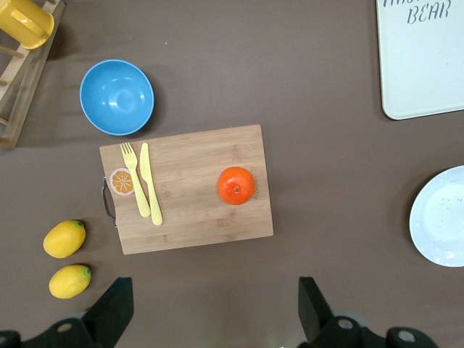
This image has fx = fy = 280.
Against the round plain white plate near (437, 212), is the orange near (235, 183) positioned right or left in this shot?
left

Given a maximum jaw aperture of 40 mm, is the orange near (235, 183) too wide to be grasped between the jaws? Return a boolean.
true

